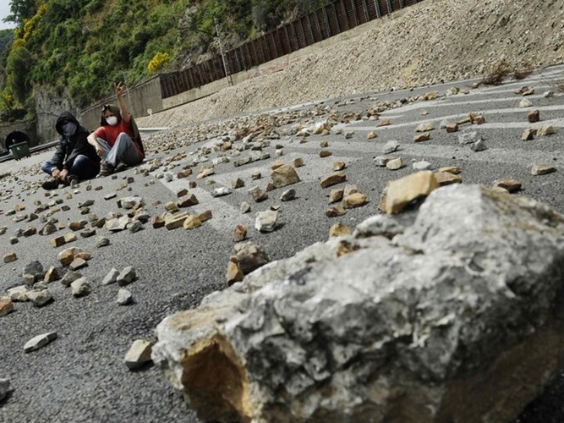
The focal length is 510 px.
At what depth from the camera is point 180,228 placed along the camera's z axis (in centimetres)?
384

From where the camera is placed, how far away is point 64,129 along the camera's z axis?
922 centimetres

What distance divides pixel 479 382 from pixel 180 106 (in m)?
38.0

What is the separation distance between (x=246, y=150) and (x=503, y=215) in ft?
21.0

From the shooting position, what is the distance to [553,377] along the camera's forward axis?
48.1 inches

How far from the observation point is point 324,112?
34.2 feet

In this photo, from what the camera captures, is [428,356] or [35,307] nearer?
[428,356]

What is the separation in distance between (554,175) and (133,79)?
58614 millimetres

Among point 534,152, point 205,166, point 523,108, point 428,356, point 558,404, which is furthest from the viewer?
point 205,166

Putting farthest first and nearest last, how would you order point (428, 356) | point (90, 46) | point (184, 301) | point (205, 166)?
point (90, 46)
point (205, 166)
point (184, 301)
point (428, 356)

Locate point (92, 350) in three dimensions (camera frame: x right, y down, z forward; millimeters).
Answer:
(-794, 583, 2146)

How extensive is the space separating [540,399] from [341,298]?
1.98 feet

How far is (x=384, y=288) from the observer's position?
1.06 meters

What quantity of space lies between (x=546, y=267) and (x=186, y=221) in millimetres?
3005

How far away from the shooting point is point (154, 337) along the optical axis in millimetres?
2127

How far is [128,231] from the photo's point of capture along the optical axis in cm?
419

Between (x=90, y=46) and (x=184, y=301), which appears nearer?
(x=184, y=301)

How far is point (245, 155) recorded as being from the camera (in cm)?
690

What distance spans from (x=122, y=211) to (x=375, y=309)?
4541 millimetres

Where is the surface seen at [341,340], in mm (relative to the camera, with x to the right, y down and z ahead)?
(122, 266, 1055)

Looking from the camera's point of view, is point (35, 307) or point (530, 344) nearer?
point (530, 344)

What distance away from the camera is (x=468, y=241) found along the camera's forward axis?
1073mm

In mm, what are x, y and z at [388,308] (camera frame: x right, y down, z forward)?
(217, 198, 1042)
